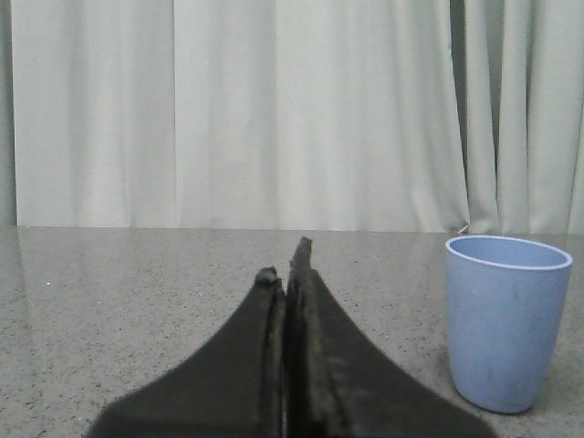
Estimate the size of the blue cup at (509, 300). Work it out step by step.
Physical size ≈ 12.1 cm
Opposite edges: (509, 237), (509, 412)
Apparent size = 412 - 237 = 175 px
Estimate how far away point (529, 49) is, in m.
0.78
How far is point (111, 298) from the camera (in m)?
0.49
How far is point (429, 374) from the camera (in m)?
0.35
